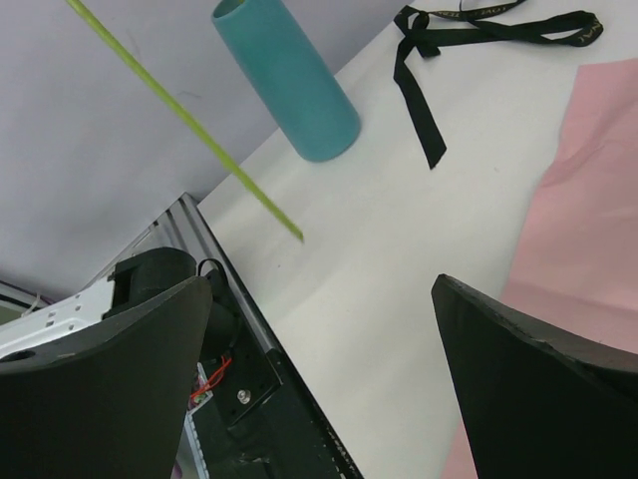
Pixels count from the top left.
Question: At what distance from the camera does the spot at pixel (400, 360) appear (meters)?
Answer: 0.350 m.

Question: Depth ordering question: the spot at pixel (116, 428) in front of the teal vase at pixel (288, 78) relative to the camera? Write 1 for yes and 0 for no.
Answer: 1

Question: Give me the range from the camera to the spot at pixel (323, 220). (Unit: meters)
Answer: 0.485 m.

Question: I'd like the distance from the camera to the spot at pixel (135, 337). (Unit: meters)
Answer: 0.092 m.

Question: From the camera, how far is the spot at pixel (360, 95) (meters)?
Answer: 0.577 m.

Question: Length of the straight line joining the spot at pixel (400, 360) and the teal vase at pixel (288, 78) (meters)?
Answer: 0.324 m.

